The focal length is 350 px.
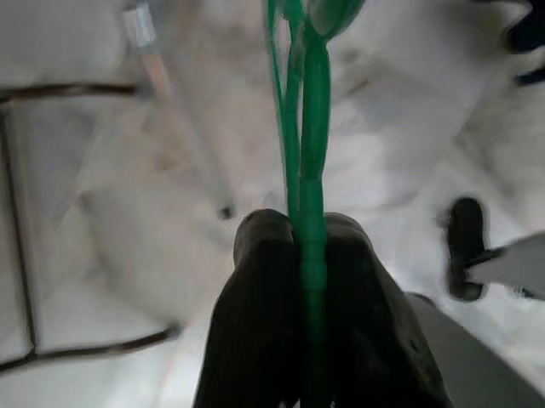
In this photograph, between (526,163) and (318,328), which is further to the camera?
(526,163)

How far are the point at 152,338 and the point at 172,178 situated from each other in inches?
12.26

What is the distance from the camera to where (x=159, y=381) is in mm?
670

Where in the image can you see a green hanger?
(308,144)

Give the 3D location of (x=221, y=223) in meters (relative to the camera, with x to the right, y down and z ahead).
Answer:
(-0.097, 0.036, 0.650)

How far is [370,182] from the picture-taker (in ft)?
2.082

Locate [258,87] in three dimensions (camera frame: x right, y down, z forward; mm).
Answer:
(-28, -216, 634)

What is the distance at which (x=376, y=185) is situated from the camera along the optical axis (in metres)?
0.635

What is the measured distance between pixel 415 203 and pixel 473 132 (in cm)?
17.2

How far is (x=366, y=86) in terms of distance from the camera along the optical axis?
0.633 meters

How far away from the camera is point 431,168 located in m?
0.634

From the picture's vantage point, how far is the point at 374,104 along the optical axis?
0.633m

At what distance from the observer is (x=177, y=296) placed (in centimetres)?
65.9

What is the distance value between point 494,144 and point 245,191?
47.0cm

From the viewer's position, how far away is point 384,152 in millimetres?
633

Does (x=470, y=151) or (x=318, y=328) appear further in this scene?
(x=470, y=151)

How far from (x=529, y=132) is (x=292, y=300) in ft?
2.483
